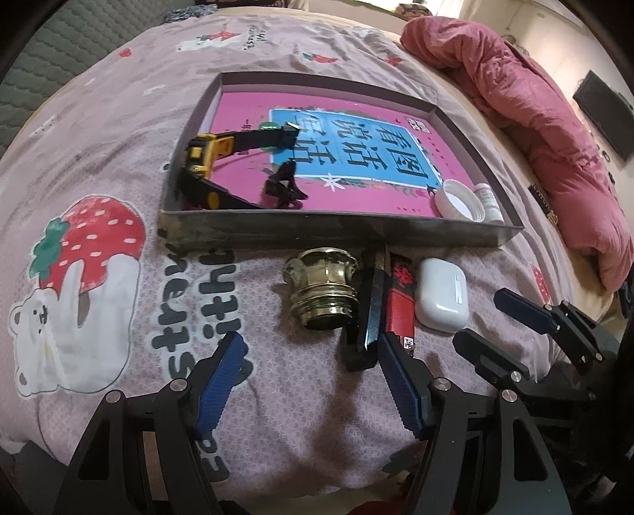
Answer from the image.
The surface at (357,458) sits 113 millimeters from the camera.
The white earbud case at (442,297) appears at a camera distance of 150 millimeters.
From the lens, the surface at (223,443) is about 100 millimeters away.
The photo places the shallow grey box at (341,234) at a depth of 148 millimeters.
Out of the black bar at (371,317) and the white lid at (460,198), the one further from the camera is the white lid.
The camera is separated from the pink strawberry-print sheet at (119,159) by 154 millimeters.
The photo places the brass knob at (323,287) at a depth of 121 millimeters.
